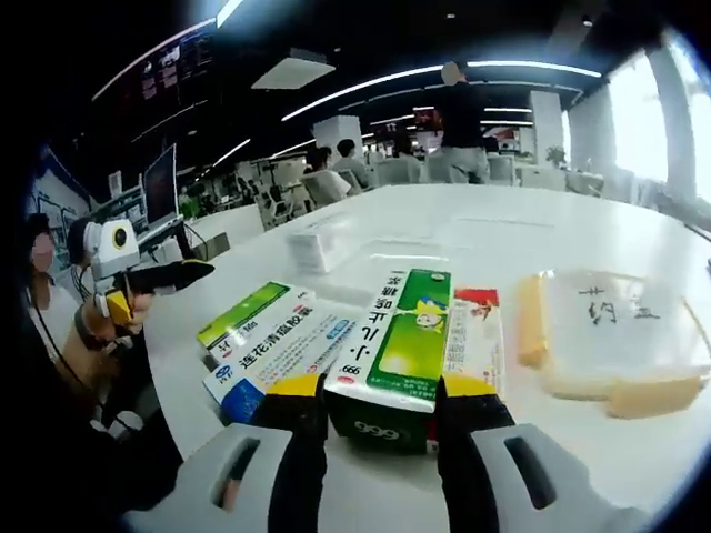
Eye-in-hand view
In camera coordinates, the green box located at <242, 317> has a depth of 20 centimeters.
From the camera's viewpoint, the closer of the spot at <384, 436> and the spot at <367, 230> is the spot at <384, 436>.
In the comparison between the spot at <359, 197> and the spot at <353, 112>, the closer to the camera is the spot at <359, 197>.
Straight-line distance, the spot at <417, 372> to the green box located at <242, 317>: 19 centimeters.
